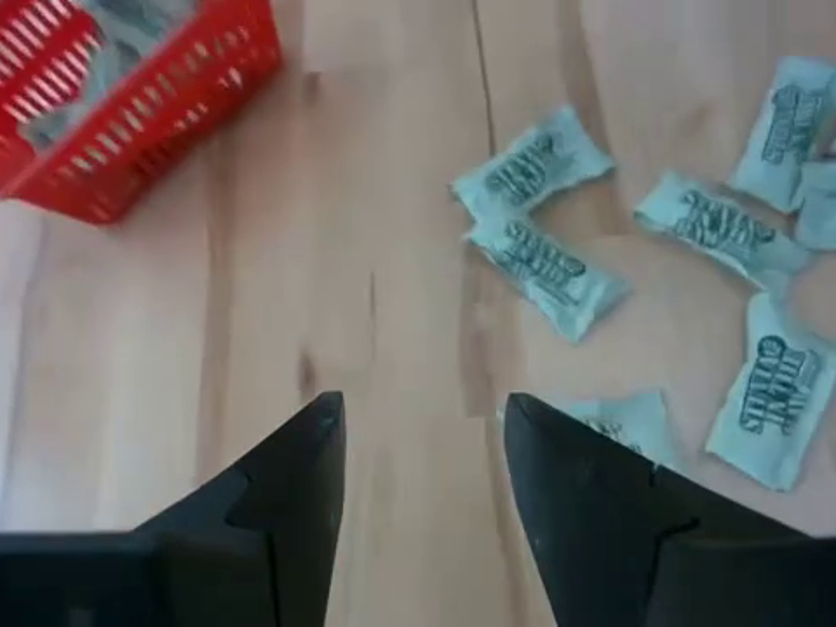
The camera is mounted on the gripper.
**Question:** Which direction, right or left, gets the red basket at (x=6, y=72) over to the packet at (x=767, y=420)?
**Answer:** Right

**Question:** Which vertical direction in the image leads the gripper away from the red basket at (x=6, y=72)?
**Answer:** Down

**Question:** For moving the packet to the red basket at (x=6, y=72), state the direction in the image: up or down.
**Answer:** Up

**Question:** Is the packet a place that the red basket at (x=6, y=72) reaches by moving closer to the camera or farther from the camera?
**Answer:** Closer

